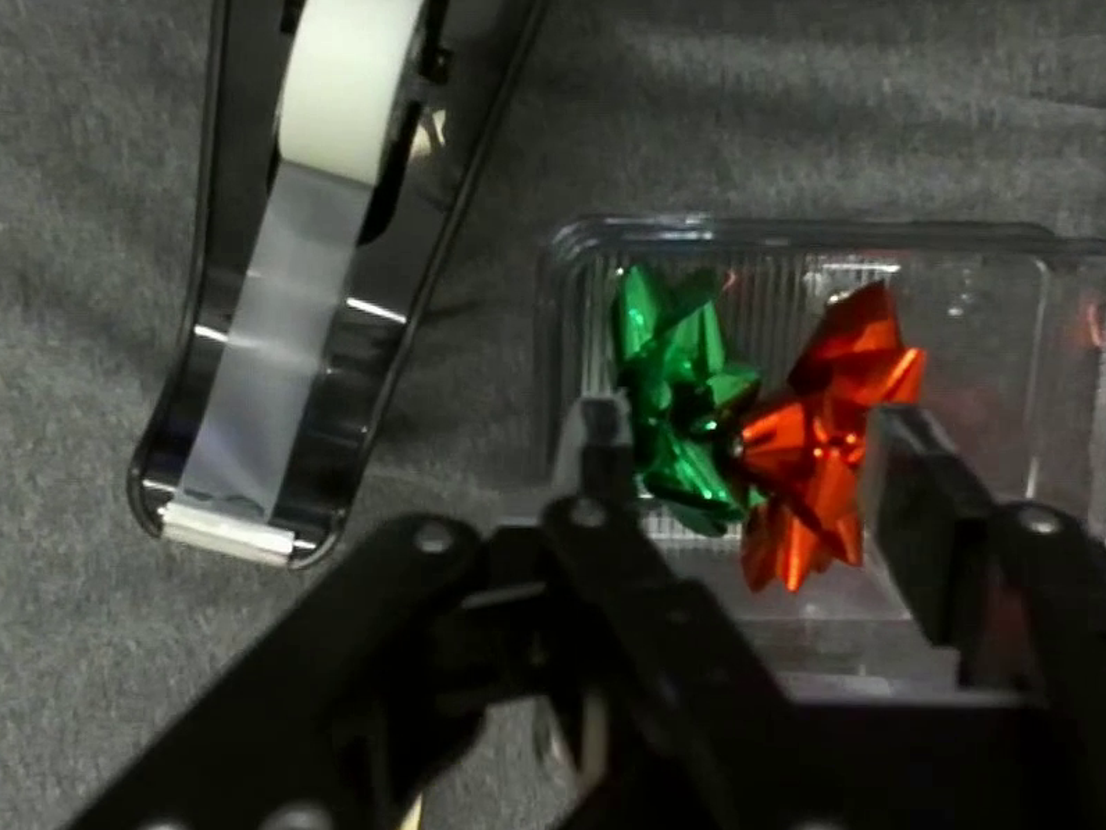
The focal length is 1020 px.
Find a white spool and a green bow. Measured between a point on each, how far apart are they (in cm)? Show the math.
White spool: at (357, 42), depth ≈ 19.0 cm
Green bow: at (691, 385), depth ≈ 19.0 cm
Offset in the image plane ≈ 8.9 cm
Depth offset = 19.0 - 19.0 = 0.0 cm
Straight-line distance = √(offset in the image plane² + depth offset²) = √(8.9² + 0.0²) = 8.9 cm
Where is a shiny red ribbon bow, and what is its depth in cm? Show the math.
Pixel: (857, 369)
Edges: (772, 579), (872, 283)
Apparent size = √((872 - 772)² + (579 - 283)²) = 312 px
Physical size ≈ 6.3 cm
Depth = focal length × physical size / apparent size = 1020 × 6.3 / 312 = 20.6 cm
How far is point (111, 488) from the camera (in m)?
0.270
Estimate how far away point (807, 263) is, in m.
0.199
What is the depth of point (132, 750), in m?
0.288
